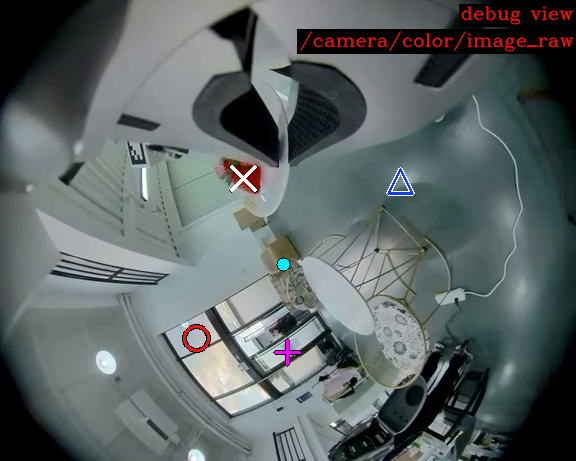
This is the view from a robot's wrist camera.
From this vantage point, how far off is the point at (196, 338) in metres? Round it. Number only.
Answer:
2.9
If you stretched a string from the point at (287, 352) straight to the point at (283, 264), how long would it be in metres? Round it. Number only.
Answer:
3.0
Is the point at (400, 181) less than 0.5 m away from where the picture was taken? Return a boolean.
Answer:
false
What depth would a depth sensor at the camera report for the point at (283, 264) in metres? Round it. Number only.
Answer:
2.7
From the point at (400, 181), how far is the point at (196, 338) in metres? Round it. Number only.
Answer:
5.3
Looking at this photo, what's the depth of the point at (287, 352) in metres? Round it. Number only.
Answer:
3.2
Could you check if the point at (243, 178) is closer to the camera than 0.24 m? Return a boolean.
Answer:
true
